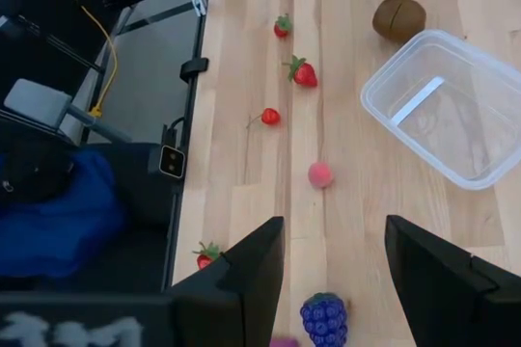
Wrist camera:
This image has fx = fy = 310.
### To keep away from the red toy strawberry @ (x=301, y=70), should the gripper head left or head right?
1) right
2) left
1) right

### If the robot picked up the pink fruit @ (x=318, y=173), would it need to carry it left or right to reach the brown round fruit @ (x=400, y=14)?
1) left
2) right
2) right

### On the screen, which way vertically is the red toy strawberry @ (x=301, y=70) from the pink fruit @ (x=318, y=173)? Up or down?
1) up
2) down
1) up

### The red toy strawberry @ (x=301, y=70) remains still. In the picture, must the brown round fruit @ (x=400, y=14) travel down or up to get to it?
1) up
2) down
2) down

